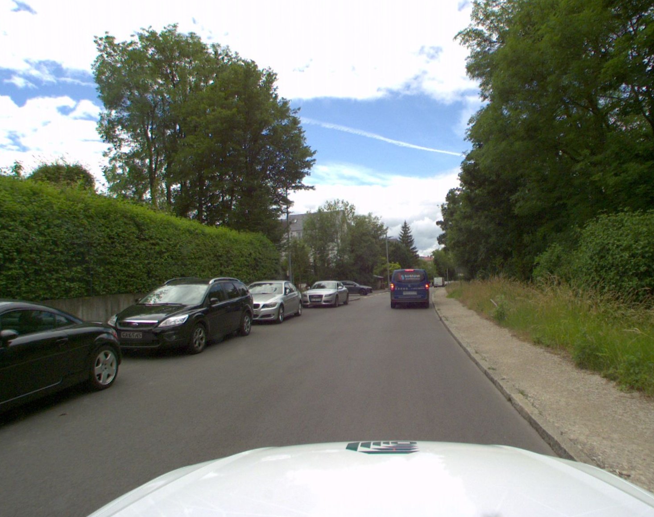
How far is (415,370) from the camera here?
694cm

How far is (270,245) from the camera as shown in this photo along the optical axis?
2448cm

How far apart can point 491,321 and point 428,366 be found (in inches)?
235

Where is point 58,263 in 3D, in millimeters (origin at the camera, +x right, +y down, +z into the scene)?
(-5895, 141, 10400)

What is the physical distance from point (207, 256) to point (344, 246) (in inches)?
1326

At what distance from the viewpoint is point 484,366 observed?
21.6 ft

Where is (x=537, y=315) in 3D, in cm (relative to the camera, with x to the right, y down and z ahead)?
(457, 121, 884)

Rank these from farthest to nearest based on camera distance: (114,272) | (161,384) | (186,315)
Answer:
(114,272) → (186,315) → (161,384)

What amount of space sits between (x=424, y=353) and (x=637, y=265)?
4347 mm

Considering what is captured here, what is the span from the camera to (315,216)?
51.9m

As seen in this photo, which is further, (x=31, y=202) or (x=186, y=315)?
(x=31, y=202)

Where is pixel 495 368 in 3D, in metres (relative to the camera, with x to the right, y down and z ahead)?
(2.67, 1.71, 6.50)

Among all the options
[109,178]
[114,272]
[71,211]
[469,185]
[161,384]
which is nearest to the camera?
[161,384]

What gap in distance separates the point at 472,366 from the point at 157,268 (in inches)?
408

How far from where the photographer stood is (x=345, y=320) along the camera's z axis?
15.0 meters

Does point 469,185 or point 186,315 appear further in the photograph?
point 469,185

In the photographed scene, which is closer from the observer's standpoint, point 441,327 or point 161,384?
point 161,384

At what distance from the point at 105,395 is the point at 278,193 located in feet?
76.7

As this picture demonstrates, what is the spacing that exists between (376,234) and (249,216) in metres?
35.8

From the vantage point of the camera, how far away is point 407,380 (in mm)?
6206

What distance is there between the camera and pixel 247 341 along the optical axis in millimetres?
10522

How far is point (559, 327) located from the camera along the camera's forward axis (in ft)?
22.1

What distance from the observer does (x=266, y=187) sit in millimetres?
25379
